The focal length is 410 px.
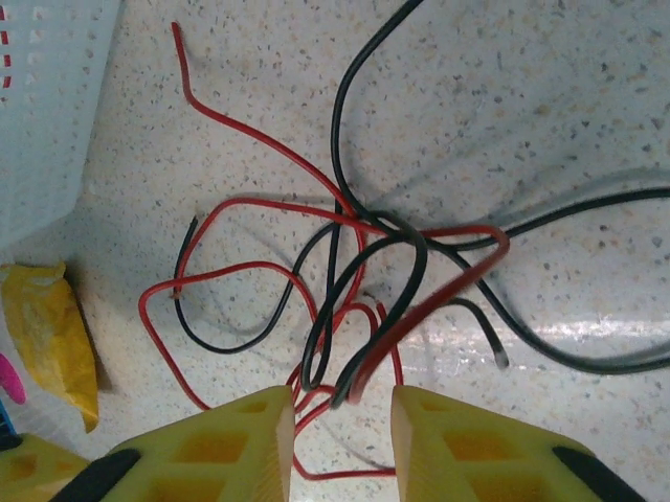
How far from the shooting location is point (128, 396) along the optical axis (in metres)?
0.350

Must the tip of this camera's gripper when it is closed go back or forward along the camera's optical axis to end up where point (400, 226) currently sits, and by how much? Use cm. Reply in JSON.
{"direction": "forward", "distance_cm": 6.9}

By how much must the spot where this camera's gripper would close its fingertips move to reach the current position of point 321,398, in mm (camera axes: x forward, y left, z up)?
(127, 9, -43)

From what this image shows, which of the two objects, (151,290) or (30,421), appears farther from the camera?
(30,421)

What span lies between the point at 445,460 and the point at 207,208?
0.193m

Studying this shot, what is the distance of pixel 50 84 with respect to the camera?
19.6 cm

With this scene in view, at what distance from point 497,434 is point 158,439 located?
5.7 centimetres

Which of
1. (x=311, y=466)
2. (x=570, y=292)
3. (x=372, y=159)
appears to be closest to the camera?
(x=570, y=292)

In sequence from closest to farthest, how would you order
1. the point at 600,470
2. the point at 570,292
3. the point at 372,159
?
1. the point at 600,470
2. the point at 570,292
3. the point at 372,159

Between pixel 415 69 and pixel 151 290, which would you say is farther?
pixel 151 290

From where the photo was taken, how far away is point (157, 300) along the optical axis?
279 millimetres

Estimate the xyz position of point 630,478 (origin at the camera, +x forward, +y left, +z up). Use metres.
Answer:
(0.147, -0.107, -0.081)

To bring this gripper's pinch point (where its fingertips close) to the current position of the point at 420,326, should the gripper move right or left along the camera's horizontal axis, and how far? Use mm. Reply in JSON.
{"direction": "right", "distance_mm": 34}

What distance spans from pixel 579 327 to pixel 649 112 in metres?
0.071

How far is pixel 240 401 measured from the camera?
82 millimetres

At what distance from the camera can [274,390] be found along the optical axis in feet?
0.285

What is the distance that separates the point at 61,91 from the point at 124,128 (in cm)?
4.0

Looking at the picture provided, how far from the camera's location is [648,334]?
131mm

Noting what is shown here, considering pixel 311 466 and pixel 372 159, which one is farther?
pixel 311 466

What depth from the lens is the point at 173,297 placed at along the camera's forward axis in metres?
0.264

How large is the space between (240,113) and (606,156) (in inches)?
5.87

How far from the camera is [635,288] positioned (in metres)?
0.129

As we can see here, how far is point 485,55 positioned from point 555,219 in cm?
5.8

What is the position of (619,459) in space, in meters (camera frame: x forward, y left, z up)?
(0.147, -0.103, -0.074)

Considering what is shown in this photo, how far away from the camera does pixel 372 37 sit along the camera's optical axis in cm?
14.9

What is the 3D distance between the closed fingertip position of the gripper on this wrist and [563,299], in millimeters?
93

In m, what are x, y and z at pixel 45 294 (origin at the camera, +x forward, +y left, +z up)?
(0.310, 0.223, -0.030)
